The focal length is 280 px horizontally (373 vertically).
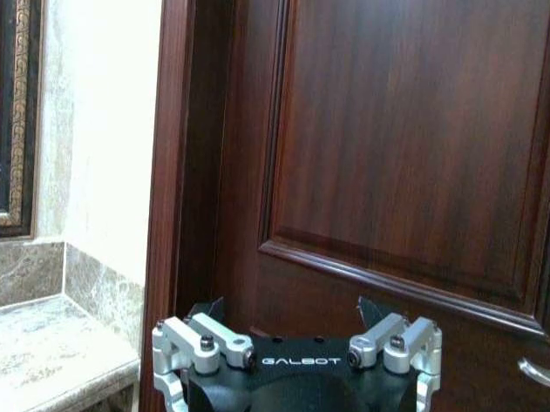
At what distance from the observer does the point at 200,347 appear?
132 mm

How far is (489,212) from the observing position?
1.204 feet

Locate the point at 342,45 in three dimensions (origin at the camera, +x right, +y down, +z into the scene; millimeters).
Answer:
(113, -201, 475)

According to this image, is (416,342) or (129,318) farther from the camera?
(129,318)

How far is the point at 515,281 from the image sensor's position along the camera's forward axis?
35.2 cm

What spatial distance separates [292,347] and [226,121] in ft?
1.68

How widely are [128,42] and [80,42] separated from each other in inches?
8.79

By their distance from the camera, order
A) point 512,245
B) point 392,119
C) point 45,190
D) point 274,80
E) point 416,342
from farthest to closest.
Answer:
point 45,190 → point 274,80 → point 392,119 → point 512,245 → point 416,342

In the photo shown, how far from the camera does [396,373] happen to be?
13.2 centimetres

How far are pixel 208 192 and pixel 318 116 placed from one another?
0.25m

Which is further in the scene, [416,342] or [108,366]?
[108,366]

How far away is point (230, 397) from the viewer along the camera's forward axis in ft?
0.38

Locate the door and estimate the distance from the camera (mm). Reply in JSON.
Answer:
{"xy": [397, 138], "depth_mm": 429}

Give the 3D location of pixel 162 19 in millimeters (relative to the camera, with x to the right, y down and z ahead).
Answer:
(-215, -268, 547)

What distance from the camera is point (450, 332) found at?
386mm

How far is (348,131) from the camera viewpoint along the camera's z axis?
468 mm

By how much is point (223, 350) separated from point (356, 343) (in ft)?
0.21

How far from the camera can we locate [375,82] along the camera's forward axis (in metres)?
0.45
